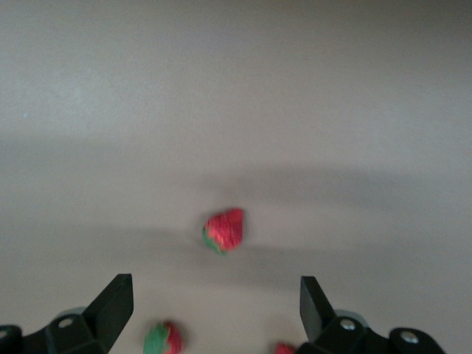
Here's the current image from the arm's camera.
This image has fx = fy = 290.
(1) Would a ruler show the strawberry at (223,228) as wider than 65 mm?
Solution: No.
(2) What's the camera depth reading for the strawberry at (223,228), in mm?
Solution: 216
